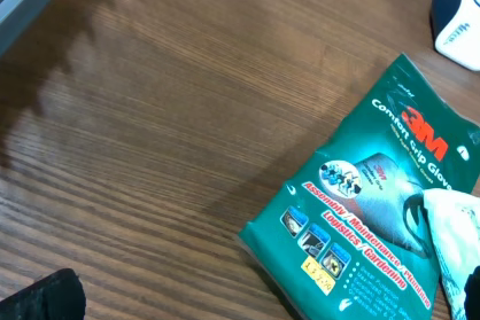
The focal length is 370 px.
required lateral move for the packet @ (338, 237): Right
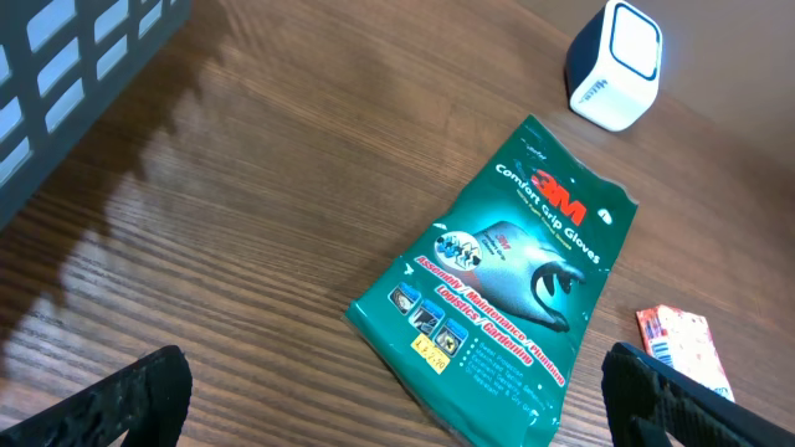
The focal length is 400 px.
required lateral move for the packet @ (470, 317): Right
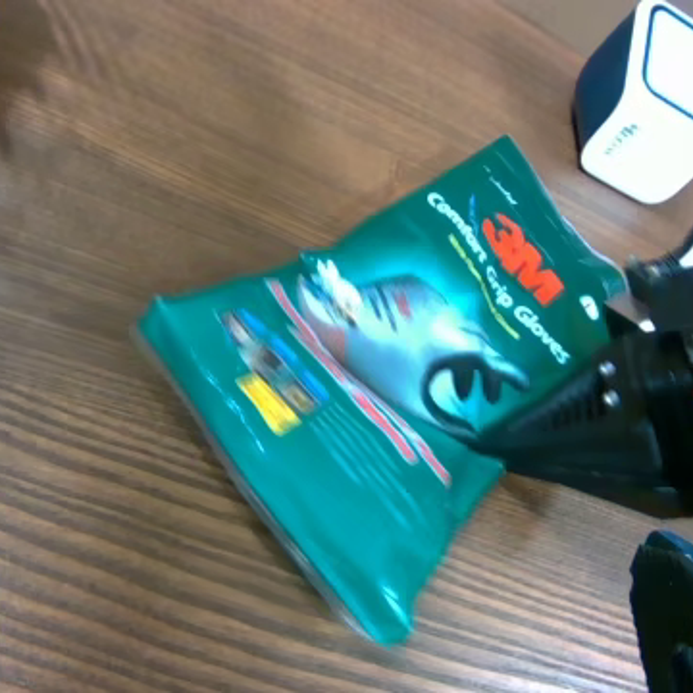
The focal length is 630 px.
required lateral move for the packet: Right
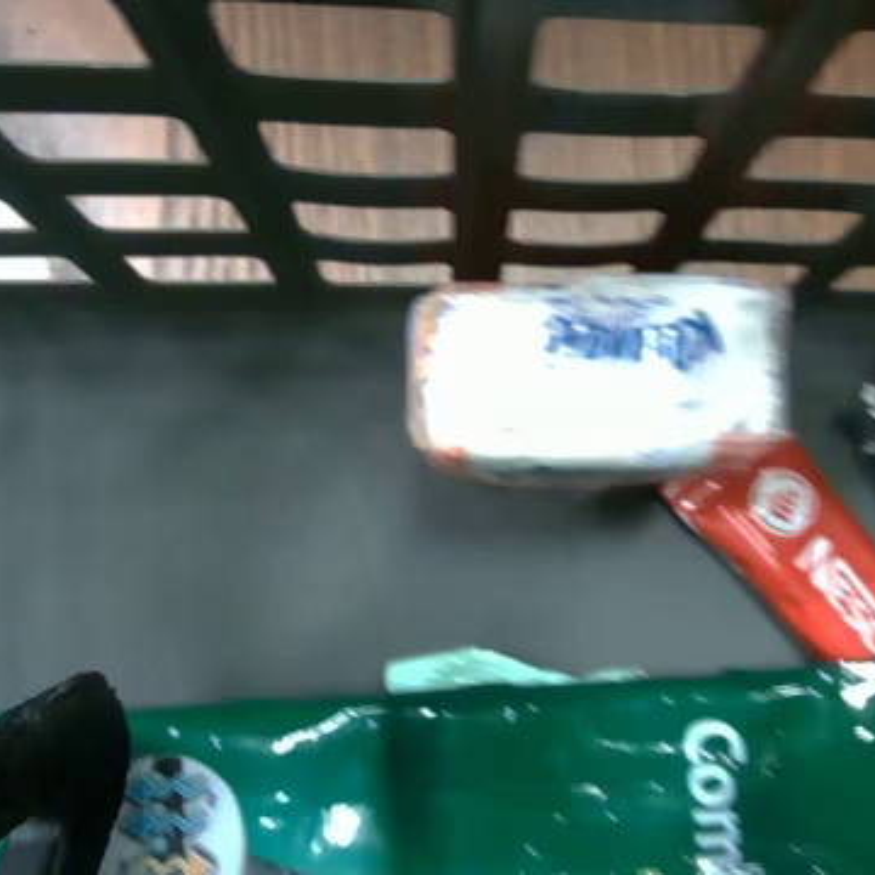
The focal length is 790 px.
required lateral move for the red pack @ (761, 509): Right
